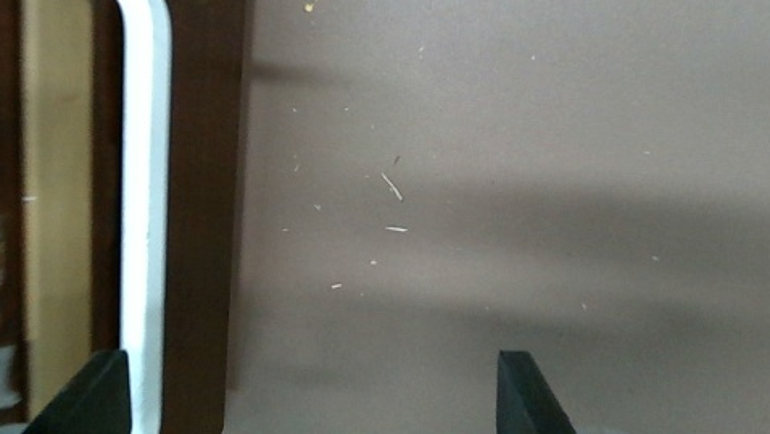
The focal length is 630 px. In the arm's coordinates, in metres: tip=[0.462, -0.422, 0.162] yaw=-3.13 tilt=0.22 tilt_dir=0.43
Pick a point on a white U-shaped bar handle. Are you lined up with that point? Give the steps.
White U-shaped bar handle: at (142, 5)
Spot straight below the gripper: (397, 196)
Gap right in the picture ≈ -0.050 m
Gap up in the picture ≈ 0.096 m
Picture right, in the arm's axes = (cos(yaw), sin(yaw)) = (cos(-3.13), sin(-3.13)) = (-1.000, -0.012)
Picture up, in the arm's axes = (-sin(yaw), cos(yaw)) = (0.012, -1.000)
Move = gap right × picture right + gap up × picture up = -0.050 × (-1.000, -0.012) + 0.096 × (0.012, -1.000) = (0.051, -0.095) m
Target = tip + move = (0.462, -0.422) + (0.051, -0.095) = (0.513, -0.517) m
Length of the move = √(0.051² + (-0.095)²) = 0.108 m
Lined up (within 0.02 m)? 0.108 ≥ 0.02, so no
